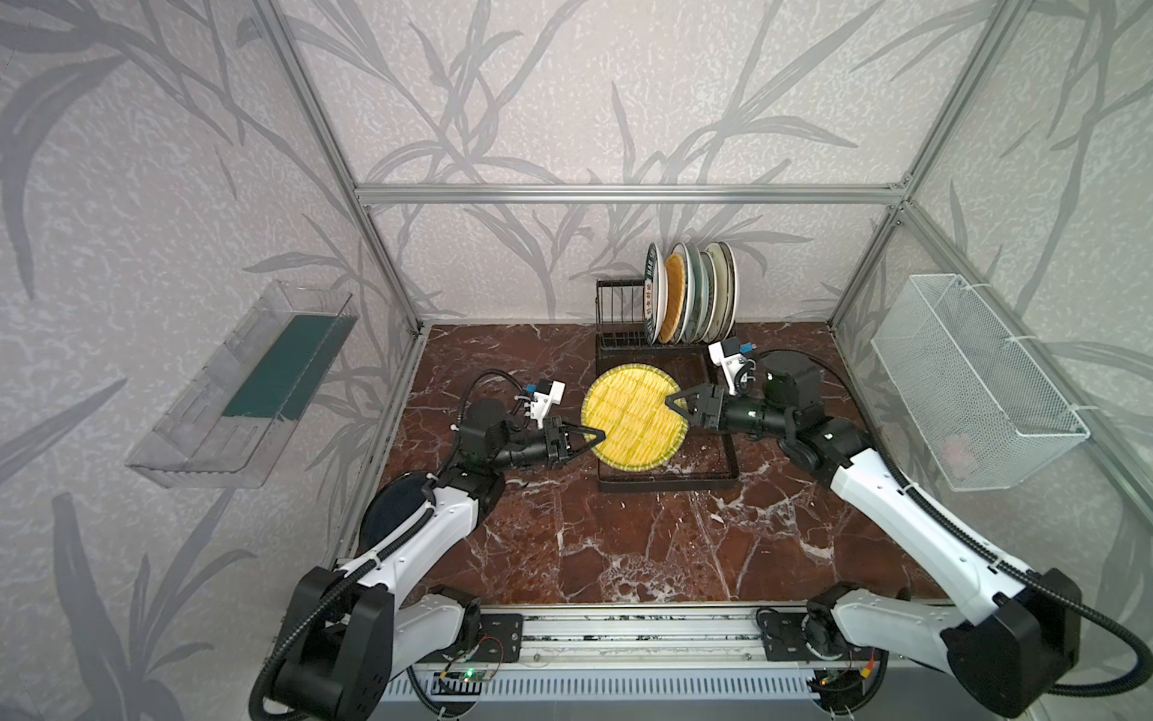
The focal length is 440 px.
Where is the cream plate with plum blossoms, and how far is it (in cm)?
(727, 277), 79.2 cm
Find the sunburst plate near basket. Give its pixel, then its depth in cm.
(715, 247), 84.8 cm
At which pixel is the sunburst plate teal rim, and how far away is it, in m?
(728, 253), 0.812 m
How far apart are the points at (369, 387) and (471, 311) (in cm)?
33.9
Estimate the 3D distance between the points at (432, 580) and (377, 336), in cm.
60.7
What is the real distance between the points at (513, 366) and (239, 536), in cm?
62.9
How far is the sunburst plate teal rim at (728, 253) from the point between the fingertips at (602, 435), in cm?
40.3
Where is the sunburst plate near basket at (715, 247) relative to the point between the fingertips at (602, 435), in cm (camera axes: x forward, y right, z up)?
10.5, 21.7, 34.3
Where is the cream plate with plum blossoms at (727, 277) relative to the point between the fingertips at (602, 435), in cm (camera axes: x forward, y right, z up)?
4.9, 22.5, 27.6
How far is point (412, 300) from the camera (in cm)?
122.2
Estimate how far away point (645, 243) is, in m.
1.104
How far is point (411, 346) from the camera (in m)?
1.264
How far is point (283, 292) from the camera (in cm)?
78.2
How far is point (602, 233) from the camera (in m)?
1.075
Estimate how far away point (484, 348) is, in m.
1.197
